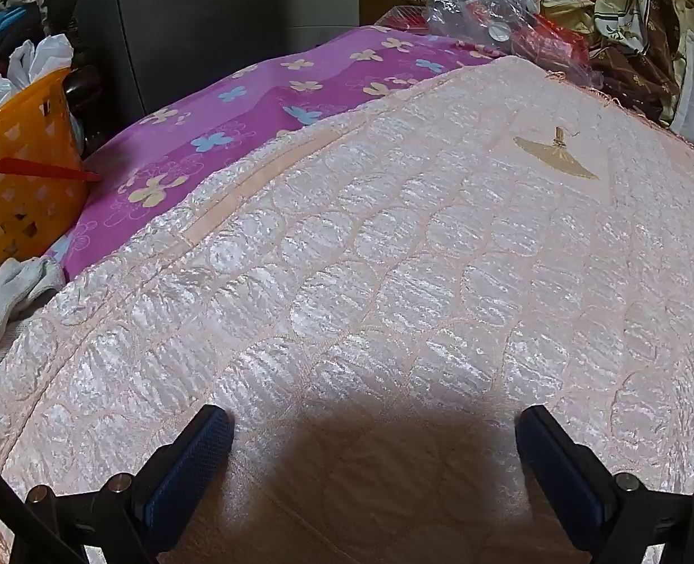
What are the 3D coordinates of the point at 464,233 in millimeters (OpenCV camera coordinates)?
(58, -24, 163)

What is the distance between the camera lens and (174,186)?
223mm

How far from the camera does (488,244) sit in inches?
6.21

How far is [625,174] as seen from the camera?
215 mm

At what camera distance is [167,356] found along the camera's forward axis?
4.83 inches

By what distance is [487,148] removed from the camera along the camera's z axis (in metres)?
0.22

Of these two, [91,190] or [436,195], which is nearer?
[436,195]

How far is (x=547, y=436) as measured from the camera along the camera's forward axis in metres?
0.08

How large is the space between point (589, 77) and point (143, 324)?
0.83 meters

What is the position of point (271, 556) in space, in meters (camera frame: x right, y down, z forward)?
(-0.025, 0.081, 0.078)

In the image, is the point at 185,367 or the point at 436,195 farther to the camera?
the point at 436,195

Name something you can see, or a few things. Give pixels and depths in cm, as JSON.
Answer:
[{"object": "quilt", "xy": [375, 270], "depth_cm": 14.9}]

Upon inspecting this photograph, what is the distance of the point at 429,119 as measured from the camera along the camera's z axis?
250 mm

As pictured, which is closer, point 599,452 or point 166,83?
point 599,452

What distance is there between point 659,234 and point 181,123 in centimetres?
43.7

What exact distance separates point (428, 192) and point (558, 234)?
0.08 metres

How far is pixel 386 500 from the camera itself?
0.09 m

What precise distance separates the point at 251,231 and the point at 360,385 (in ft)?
0.31
